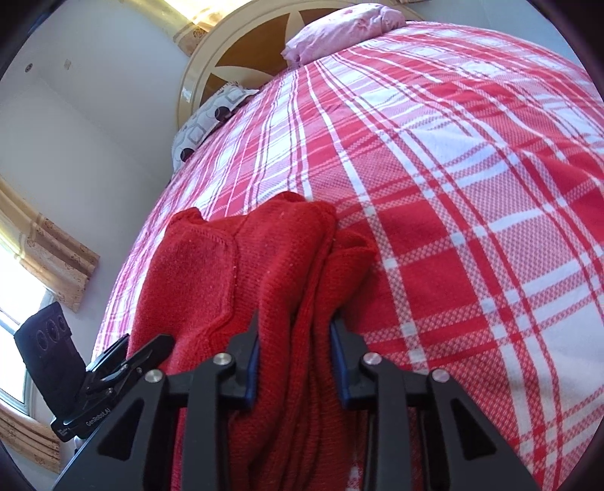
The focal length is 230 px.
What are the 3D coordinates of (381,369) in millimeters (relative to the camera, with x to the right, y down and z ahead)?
(30, 39, 70)

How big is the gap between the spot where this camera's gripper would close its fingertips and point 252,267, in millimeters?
41

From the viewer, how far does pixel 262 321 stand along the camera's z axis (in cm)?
9.4

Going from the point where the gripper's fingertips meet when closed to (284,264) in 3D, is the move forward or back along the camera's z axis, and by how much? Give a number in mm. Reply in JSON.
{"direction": "back", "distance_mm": 21}

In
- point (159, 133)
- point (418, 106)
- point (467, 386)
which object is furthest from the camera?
point (159, 133)

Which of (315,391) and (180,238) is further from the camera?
(180,238)

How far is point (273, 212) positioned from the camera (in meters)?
0.15

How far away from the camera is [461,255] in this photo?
9.1 centimetres

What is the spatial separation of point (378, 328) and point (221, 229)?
0.13m

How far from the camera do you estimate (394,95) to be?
20.7cm

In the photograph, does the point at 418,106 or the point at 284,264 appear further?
the point at 418,106

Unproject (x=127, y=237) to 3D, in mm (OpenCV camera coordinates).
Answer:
(-1250, -145, 1390)

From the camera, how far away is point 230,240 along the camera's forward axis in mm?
155

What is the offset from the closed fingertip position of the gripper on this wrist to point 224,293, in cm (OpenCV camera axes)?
(-4.4, -1.4, 0.6)

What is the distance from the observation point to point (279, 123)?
1.243 ft

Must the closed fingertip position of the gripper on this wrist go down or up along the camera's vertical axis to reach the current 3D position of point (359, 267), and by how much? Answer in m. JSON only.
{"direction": "up", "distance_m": 0.031}

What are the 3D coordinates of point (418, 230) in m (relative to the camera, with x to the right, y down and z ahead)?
(0.067, -0.015, 0.113)

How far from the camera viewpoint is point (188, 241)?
178 millimetres

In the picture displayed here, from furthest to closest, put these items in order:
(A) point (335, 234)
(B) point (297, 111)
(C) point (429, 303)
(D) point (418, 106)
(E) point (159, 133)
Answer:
(E) point (159, 133)
(B) point (297, 111)
(D) point (418, 106)
(A) point (335, 234)
(C) point (429, 303)

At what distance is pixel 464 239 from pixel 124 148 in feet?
7.47

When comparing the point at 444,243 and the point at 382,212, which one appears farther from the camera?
the point at 382,212

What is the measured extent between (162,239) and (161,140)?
1.78 metres

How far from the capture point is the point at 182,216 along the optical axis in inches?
8.59

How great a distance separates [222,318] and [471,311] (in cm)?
12.8

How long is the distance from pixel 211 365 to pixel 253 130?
50.7 cm

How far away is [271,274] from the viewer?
4.20 inches

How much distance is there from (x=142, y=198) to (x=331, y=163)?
196.7 centimetres
